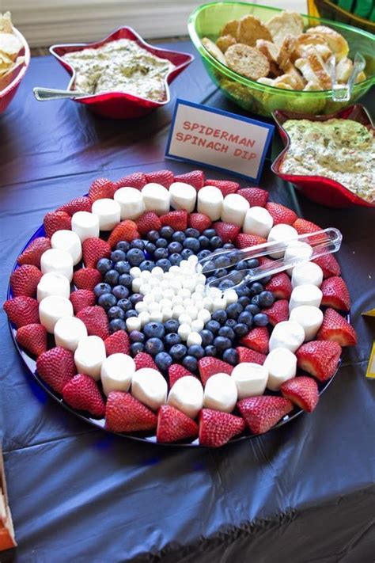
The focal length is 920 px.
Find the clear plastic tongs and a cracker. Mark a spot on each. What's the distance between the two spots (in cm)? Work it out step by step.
Clear plastic tongs: pixel (275, 248), depth ~ 82.6 cm
Cracker: pixel (247, 61), depth ~ 97.1 cm
Difference in the image plane ~ 20.3 cm
Depth difference = 97.1 - 82.6 = 14.5 cm
Straight-line distance = sqrt(difference in the image plane**2 + depth difference**2) = sqrt(20.3**2 + 14.5**2) = 24.9 cm
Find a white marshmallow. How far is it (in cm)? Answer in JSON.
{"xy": [279, 367], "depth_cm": 72.6}
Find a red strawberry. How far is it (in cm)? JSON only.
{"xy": [263, 412], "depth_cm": 70.0}
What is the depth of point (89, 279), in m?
0.784
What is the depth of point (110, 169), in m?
0.942
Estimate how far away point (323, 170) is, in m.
0.891
